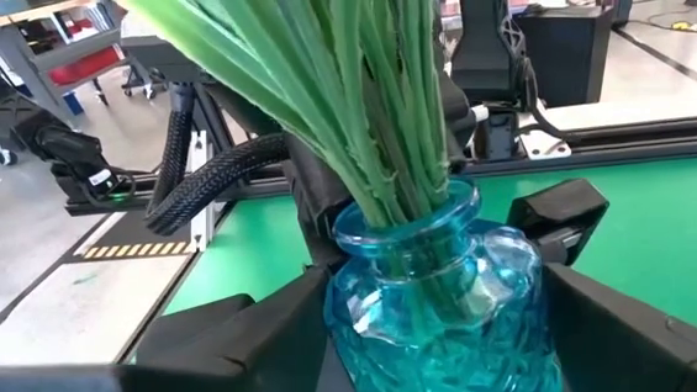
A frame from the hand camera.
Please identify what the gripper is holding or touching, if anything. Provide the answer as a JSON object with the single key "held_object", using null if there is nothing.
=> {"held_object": "blue glass vase containing green stems"}
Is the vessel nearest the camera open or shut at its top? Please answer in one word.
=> Open
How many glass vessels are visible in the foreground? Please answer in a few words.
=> One glass vessel
